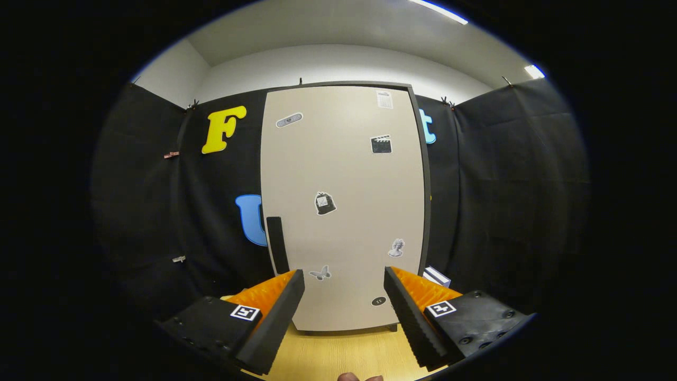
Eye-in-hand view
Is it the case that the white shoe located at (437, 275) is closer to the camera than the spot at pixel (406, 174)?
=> No
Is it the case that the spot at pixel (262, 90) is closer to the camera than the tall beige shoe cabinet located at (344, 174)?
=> No
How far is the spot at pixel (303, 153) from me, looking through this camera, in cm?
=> 33.3
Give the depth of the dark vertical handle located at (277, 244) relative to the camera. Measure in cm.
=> 32.7
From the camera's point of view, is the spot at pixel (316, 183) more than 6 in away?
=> Yes
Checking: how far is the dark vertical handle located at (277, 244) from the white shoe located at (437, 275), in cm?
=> 59.5
